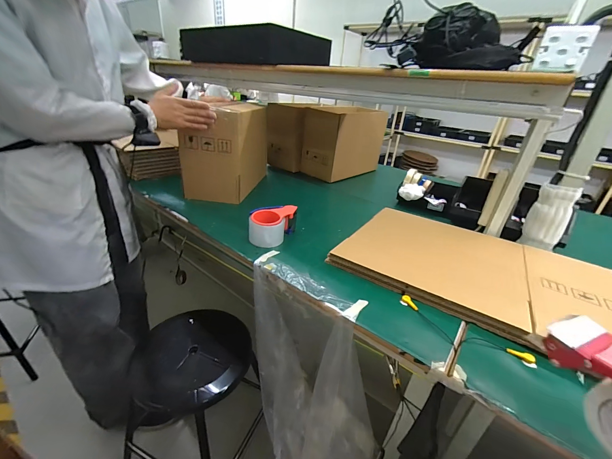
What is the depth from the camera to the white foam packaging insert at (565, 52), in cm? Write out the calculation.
Edges: (531, 70), (599, 26)
Actual size parallel to the image plane ≈ 17.5 cm
Size in the image = √((599 − 531)² + (70 − 26)²) = 81 px
Focal length ≈ 280 px
Distance = focal length × actual size ÷ size in the image = 280 × 17.5 ÷ 81 = 60.5 cm
